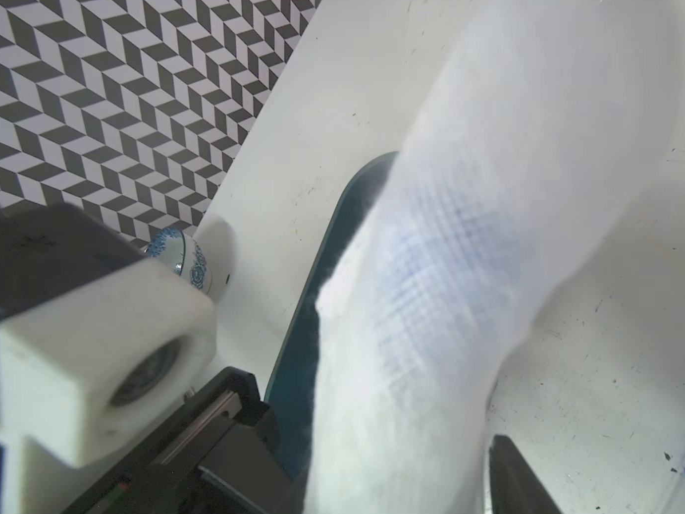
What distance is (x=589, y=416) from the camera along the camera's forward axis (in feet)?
0.607

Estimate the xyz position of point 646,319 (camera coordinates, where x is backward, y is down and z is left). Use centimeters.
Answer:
(-18.2, 3.6, -19.1)

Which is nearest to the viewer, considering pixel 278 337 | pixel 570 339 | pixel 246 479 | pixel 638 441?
pixel 246 479

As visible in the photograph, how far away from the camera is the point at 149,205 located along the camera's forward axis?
550 mm

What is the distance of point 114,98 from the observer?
1.582ft

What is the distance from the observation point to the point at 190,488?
120 millimetres

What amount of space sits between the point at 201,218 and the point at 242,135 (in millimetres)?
147

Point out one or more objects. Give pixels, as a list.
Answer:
- white tissue (434, 293)

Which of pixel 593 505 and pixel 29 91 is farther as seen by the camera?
pixel 29 91

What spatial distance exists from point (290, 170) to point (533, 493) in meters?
0.432

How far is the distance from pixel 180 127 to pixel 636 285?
580mm

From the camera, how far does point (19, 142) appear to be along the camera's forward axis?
450 millimetres

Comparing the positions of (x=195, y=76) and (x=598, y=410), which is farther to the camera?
(x=195, y=76)

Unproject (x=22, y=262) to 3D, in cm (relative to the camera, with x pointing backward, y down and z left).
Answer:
(-7.9, 0.1, 6.5)

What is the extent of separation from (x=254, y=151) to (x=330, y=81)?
0.149m

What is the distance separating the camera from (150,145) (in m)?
0.522

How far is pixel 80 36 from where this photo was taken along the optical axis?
444mm

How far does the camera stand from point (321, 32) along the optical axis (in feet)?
1.732
